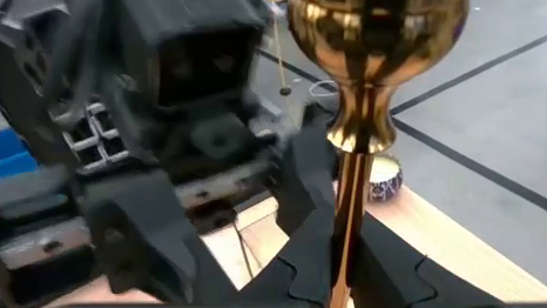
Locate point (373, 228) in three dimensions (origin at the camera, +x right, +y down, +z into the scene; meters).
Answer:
(0.024, 0.017, 0.088)

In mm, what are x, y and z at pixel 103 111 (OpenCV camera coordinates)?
(-71, -18, 164)

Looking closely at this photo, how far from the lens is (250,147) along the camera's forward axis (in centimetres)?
18.4

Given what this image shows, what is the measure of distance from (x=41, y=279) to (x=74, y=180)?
46 mm

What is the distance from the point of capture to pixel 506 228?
1.52 m

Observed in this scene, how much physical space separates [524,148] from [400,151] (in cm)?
62.2

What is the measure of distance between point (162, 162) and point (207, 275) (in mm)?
57

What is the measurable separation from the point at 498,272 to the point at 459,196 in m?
1.53

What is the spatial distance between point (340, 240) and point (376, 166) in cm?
36.0

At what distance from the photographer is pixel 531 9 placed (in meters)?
3.25

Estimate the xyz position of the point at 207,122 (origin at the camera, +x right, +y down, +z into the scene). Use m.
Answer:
(-0.030, -0.014, 0.176)

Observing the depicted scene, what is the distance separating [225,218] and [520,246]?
1.63 m

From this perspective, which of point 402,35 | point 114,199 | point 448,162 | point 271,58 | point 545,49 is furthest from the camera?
point 271,58

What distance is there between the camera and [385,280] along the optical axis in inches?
2.57

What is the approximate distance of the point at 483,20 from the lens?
128.71 inches

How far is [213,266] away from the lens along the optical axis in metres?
0.13

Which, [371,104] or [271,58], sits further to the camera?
[271,58]

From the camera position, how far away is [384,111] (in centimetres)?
7.6

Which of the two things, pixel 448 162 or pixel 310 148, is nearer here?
pixel 310 148

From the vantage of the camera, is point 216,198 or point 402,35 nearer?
point 402,35

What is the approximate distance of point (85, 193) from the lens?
15.2 cm

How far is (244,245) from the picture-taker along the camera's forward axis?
0.42 meters

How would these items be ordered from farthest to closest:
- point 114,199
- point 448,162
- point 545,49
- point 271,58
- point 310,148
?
1. point 271,58
2. point 545,49
3. point 448,162
4. point 310,148
5. point 114,199
